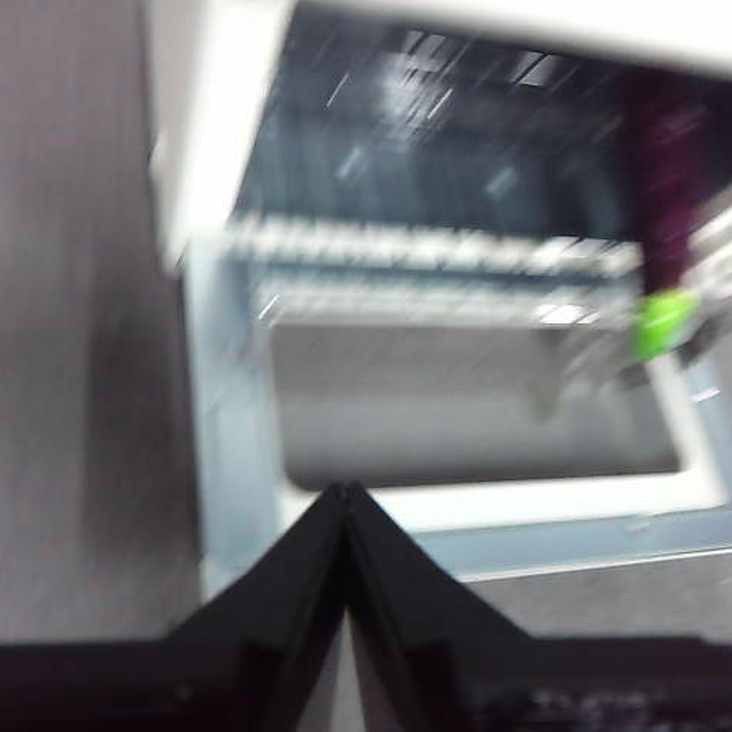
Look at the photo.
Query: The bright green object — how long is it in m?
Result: around 0.036 m
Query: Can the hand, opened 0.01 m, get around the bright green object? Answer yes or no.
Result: no
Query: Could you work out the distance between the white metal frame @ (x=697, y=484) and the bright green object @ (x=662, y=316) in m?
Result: around 0.096 m
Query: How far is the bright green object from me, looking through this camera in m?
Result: around 0.328 m
